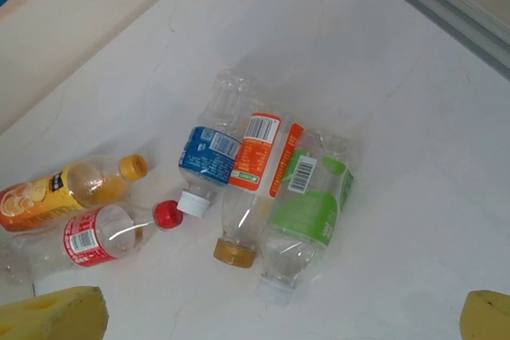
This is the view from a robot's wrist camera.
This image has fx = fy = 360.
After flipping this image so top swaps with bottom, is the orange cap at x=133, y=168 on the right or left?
left
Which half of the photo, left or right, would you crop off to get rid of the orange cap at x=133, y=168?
left
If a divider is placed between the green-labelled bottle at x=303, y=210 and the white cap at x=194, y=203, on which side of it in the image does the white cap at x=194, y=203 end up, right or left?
left
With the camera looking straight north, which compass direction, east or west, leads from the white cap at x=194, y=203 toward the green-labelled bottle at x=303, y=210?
east
